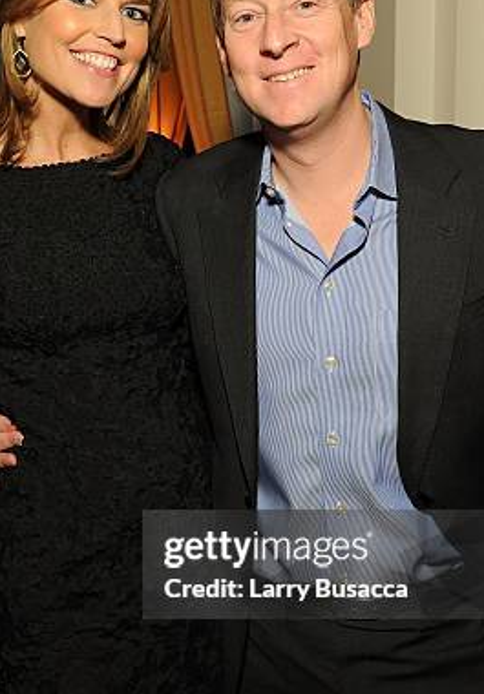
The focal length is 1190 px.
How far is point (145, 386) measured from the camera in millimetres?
1783

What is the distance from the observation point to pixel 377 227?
164cm

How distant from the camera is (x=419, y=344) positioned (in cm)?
159

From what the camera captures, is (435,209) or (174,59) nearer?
(435,209)

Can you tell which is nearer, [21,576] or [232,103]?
[21,576]

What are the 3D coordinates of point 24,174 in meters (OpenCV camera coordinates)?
(-0.33, -0.26, 1.82)

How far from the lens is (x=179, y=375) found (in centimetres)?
184

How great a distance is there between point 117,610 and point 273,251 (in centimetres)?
59

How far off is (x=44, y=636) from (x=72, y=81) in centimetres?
83

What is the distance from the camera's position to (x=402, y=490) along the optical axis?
5.46ft

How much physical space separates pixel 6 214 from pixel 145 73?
37 cm

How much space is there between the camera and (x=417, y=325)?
159 cm

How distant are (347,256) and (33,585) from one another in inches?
26.6

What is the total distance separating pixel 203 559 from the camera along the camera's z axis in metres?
1.79

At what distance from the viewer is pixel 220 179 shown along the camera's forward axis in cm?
179

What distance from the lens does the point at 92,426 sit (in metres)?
1.75

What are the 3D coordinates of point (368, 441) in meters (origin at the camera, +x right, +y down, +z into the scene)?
(0.17, 0.13, 1.62)

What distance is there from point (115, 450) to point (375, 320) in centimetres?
44

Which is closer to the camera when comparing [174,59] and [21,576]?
[21,576]

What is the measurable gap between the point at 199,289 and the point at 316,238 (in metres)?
0.19

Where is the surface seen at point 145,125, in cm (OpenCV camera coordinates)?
(-16, -36, 192)
